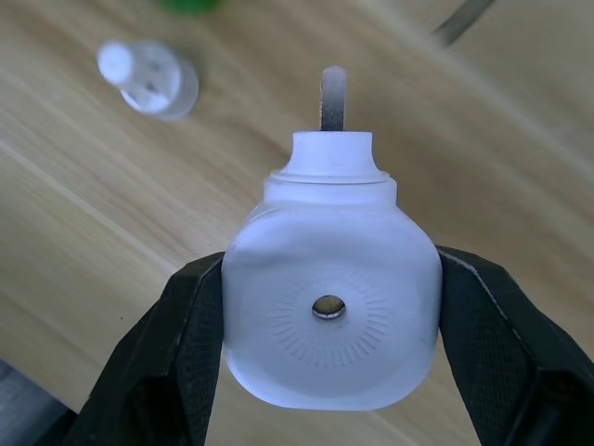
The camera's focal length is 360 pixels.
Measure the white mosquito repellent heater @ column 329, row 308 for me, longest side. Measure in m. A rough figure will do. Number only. 0.09
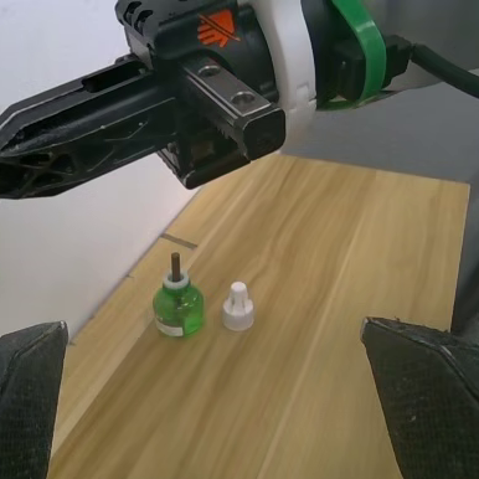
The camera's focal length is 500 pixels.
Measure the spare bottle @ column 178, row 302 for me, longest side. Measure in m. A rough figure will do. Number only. 0.07
